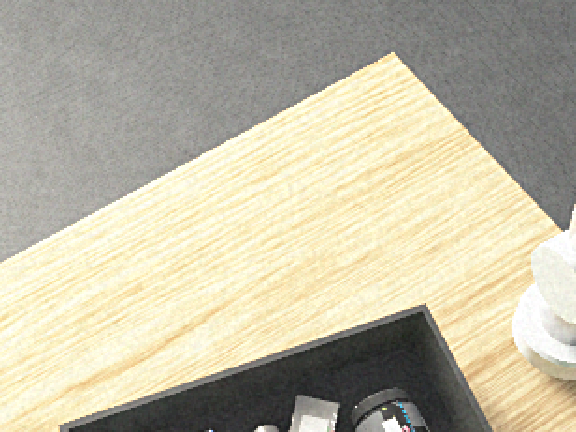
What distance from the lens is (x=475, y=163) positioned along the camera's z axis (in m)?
1.767

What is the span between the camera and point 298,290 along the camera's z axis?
165.6 cm

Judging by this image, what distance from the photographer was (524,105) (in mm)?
2868

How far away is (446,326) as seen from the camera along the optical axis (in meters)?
1.643

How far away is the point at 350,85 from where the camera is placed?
182.1 centimetres
